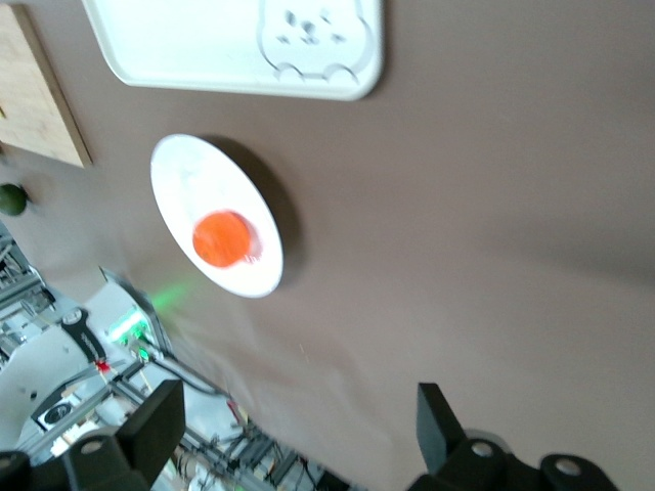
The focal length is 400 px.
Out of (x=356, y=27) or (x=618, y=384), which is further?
(x=618, y=384)

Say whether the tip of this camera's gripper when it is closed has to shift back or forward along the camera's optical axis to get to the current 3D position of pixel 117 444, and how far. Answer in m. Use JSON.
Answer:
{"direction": "back", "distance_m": 0.053}

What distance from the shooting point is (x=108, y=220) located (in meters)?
0.768

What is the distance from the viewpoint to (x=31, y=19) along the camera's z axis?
559 millimetres

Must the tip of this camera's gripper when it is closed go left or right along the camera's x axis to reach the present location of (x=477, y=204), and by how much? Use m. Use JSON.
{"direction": "right", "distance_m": 0.131}

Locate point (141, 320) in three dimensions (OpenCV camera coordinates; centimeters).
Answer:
(-43.1, 16.8, 90.1)

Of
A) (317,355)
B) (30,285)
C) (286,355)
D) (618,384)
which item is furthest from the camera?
(30,285)

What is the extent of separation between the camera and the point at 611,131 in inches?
9.76

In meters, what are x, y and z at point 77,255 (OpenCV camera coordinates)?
(-0.639, 0.020, 0.993)

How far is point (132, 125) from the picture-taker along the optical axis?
0.552 m

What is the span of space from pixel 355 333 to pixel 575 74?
360mm

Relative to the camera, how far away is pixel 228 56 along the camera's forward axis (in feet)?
1.275

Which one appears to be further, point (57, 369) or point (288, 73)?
point (57, 369)

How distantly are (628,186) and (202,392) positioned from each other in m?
0.947

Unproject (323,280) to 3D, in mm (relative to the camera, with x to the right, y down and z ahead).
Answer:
(-8, 41, 487)

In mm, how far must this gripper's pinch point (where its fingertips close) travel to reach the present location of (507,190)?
228

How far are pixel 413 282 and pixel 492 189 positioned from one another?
0.132 meters

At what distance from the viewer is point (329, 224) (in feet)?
1.414

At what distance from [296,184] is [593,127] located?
0.891 ft

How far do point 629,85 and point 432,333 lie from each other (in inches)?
11.03

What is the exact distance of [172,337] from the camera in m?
0.899

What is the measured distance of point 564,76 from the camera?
24.7 cm

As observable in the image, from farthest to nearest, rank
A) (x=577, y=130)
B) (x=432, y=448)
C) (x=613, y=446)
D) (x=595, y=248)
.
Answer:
(x=613, y=446) > (x=595, y=248) > (x=577, y=130) > (x=432, y=448)

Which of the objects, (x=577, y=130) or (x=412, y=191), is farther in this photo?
(x=412, y=191)

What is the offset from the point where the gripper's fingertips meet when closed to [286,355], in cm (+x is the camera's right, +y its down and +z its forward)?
(-6.0, 11.5, 47.5)

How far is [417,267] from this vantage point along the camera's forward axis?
0.393 m

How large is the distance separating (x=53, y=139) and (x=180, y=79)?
395mm
